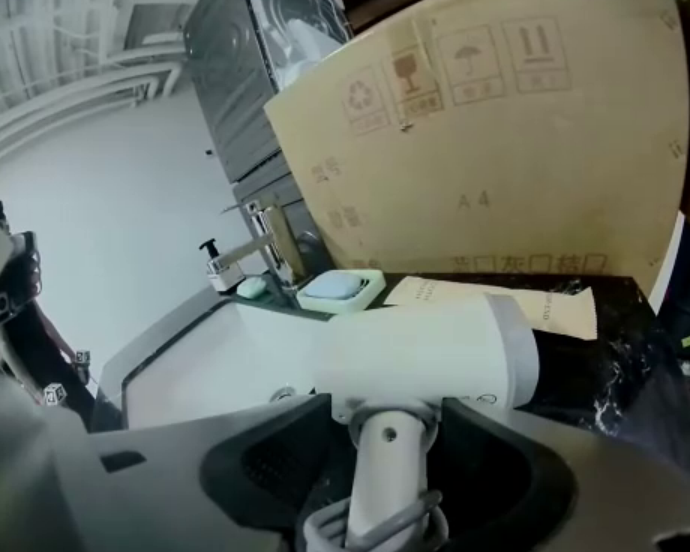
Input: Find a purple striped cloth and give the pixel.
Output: There isn't a purple striped cloth in this view.
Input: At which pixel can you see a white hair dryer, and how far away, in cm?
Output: (429, 348), 9 cm
